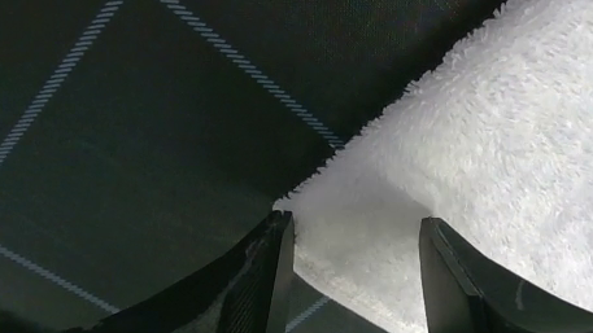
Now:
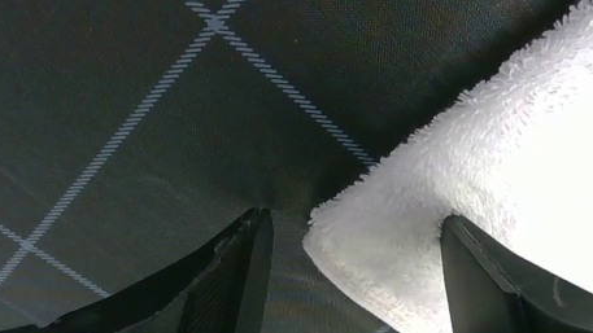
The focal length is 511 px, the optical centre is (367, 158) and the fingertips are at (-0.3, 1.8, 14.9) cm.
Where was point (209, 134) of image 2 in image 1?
[141, 95]
